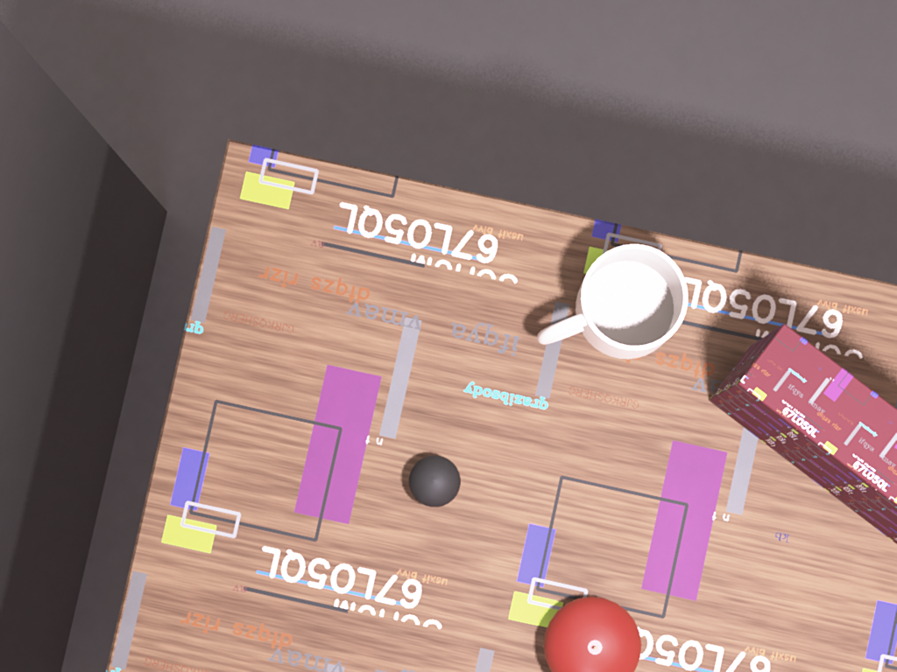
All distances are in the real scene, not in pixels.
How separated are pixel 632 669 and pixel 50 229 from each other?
596mm

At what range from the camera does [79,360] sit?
2.333m

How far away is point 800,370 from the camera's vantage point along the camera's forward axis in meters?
1.740

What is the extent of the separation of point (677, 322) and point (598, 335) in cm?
5.9

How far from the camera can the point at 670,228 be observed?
268.8 cm

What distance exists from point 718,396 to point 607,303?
0.411 feet

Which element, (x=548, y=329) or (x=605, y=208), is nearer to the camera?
(x=548, y=329)

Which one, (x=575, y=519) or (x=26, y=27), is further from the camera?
(x=26, y=27)

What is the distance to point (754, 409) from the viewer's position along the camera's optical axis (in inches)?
71.00

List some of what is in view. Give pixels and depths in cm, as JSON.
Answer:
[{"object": "ball", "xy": [434, 481], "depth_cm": 189.9}]

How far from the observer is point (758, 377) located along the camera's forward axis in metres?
1.739

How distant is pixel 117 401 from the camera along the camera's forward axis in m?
2.633

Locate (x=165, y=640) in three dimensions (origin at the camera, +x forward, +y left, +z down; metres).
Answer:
(1.930, 0.217, 0.234)

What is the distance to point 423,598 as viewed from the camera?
1932 millimetres

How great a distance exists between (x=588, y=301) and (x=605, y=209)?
75.4 centimetres

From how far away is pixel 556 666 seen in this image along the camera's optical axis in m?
1.876

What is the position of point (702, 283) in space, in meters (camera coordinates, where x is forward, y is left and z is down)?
(1.951, -0.197, -0.040)

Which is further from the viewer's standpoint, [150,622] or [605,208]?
[605,208]
